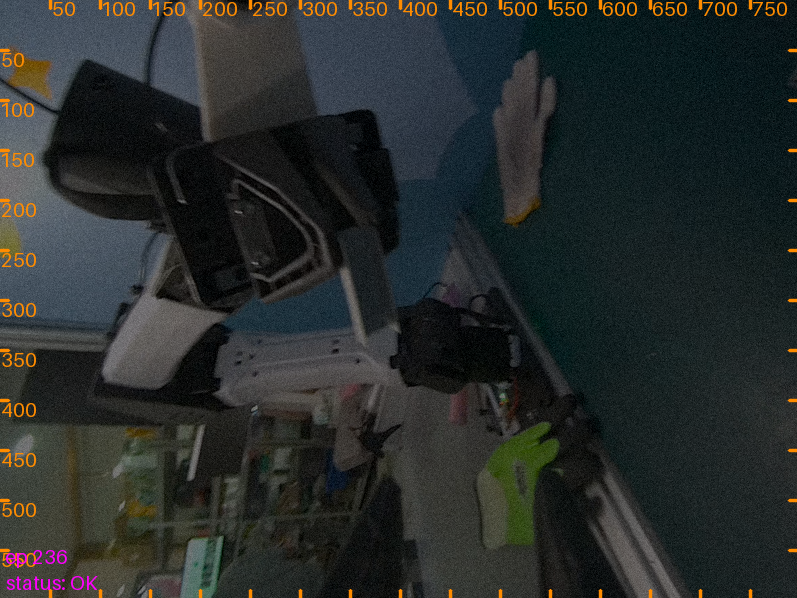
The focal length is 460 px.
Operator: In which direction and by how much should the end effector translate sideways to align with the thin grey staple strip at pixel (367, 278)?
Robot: left by 26 mm
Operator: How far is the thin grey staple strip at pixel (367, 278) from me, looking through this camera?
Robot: 142 mm
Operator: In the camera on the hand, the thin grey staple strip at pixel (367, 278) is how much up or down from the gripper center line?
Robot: up by 13 mm
